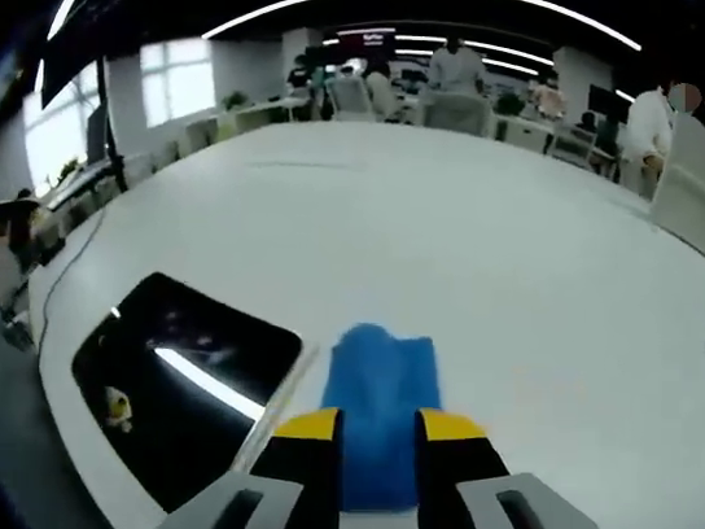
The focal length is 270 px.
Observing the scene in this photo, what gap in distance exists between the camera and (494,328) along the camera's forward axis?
189mm

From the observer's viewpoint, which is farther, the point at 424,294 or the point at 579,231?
the point at 579,231

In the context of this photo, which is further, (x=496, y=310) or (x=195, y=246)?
(x=195, y=246)

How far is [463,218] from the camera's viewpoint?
0.336 metres

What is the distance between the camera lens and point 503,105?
7.675ft

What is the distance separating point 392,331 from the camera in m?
0.194

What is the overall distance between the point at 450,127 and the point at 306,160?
1.317 meters

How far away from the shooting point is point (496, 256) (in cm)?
26.8

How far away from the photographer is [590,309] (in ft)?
0.642

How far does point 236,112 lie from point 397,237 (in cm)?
392.6

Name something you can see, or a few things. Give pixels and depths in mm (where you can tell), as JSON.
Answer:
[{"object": "blue cloth", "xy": [382, 406], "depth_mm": 122}, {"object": "mirror", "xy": [180, 380]}]

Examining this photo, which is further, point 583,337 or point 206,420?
point 583,337

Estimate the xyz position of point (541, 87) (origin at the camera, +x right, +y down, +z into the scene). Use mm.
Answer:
(2516, -2538, 2494)

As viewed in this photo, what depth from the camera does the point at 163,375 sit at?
15.7cm

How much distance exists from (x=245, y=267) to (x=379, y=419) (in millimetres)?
203

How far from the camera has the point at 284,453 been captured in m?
0.067

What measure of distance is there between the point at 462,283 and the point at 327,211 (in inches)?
7.76

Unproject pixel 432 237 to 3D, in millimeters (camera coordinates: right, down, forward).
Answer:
(89, -31, 296)
